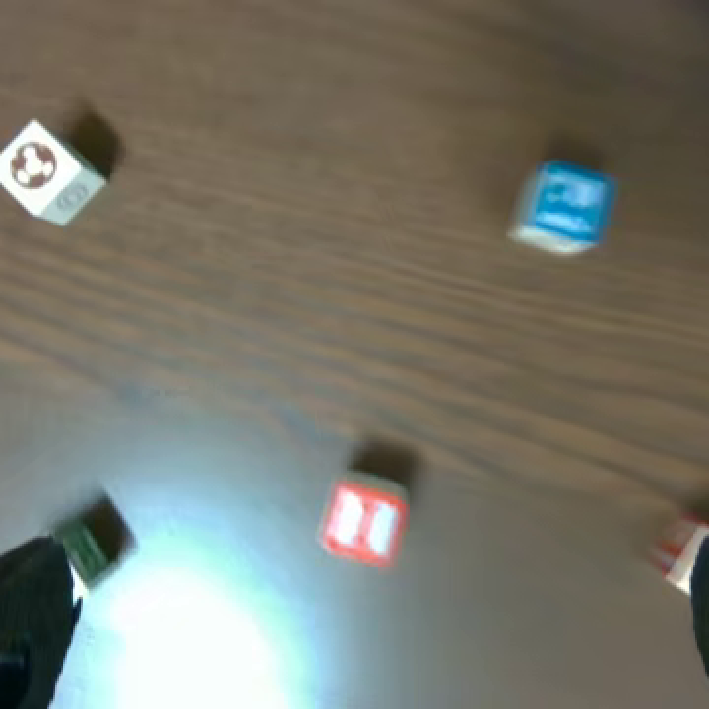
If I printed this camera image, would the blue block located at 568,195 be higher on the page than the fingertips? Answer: yes
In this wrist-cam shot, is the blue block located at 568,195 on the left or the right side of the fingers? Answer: right
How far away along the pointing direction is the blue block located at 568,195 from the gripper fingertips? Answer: 20.7 centimeters
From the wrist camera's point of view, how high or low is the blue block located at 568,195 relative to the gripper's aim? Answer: up: 1.8 centimeters
